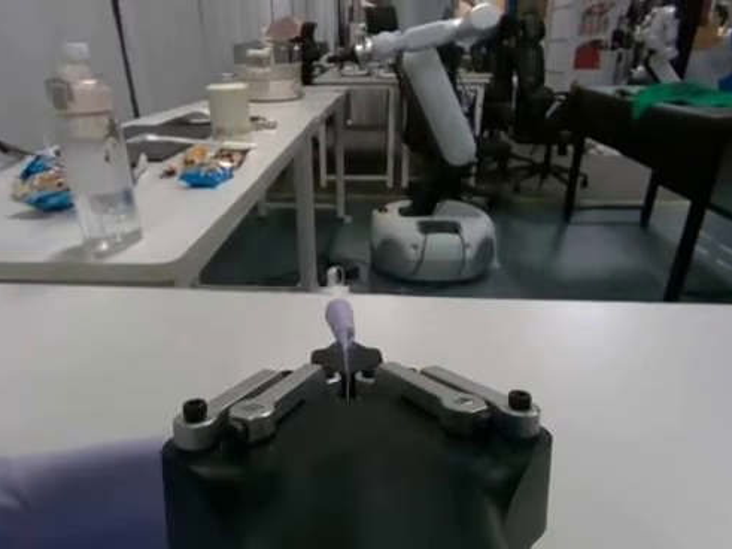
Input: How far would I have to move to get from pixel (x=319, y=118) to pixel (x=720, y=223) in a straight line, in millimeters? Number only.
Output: 2558
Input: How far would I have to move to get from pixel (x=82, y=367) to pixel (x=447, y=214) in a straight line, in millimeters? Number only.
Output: 2030
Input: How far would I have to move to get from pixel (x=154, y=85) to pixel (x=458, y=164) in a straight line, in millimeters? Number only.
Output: 2043
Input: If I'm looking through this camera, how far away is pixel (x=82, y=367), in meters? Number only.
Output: 0.378
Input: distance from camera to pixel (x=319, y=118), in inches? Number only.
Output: 65.9
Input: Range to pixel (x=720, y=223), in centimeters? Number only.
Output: 290.1
